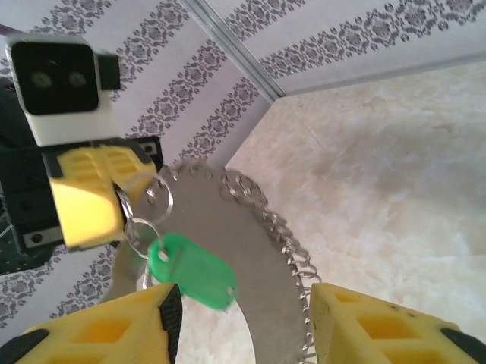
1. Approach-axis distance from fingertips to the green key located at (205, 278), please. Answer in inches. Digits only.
1.4
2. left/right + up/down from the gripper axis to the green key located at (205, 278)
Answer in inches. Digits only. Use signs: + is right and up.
(-0.7, -1.0)
